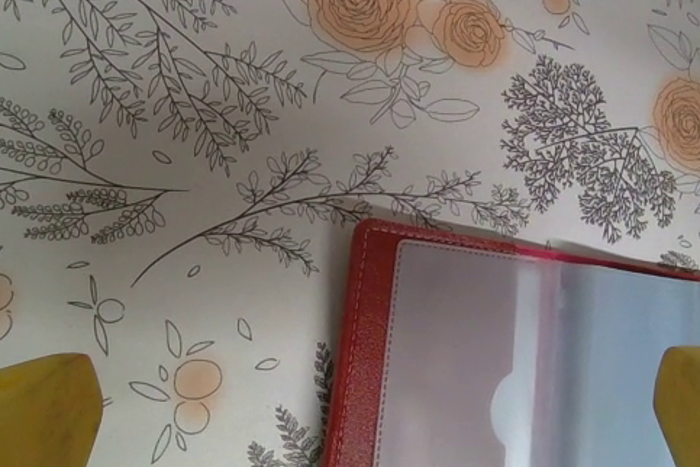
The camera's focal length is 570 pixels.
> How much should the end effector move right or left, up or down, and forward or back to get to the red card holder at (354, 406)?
0.2 inches left; 2.3 inches down; 1.8 inches forward.
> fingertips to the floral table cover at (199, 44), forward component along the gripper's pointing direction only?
4.0 inches.
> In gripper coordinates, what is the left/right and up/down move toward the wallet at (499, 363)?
1.6 inches right; 2.6 inches down.
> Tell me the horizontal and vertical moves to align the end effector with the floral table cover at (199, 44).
2.1 inches left; 1.2 inches up.
